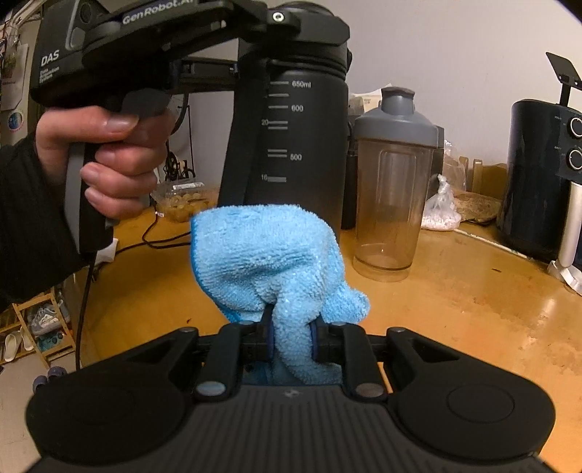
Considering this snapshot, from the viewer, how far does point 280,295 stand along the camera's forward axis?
0.365 ft

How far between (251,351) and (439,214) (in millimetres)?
502

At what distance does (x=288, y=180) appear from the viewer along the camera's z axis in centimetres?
13.9

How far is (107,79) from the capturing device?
0.335ft

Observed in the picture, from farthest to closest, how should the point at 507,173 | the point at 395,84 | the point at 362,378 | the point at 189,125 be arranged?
the point at 189,125 > the point at 395,84 > the point at 507,173 > the point at 362,378

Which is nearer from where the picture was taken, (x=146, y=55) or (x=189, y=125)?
(x=146, y=55)

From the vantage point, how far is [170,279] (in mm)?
288

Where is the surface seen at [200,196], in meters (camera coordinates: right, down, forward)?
(-0.173, -0.096, 0.508)

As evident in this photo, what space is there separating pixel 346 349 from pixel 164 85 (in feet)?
0.554

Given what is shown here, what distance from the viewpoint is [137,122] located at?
128 millimetres

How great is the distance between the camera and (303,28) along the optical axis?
10.2 cm

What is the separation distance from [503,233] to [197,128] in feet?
6.217

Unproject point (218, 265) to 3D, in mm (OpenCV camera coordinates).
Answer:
(-32, 9, 118)

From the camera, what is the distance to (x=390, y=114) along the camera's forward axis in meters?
0.229

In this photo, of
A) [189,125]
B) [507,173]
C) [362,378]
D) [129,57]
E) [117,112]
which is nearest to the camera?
[362,378]

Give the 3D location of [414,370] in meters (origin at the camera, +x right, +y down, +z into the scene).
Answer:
(0.033, 0.033, 0.061)

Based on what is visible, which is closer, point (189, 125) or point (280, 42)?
point (280, 42)

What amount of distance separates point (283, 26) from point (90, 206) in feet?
0.509

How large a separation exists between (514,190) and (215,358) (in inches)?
21.81

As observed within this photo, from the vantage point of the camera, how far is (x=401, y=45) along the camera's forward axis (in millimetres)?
729

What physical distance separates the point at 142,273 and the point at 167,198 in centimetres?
22.9

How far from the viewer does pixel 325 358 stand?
9.3 cm

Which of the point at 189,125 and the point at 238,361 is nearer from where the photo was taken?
the point at 238,361
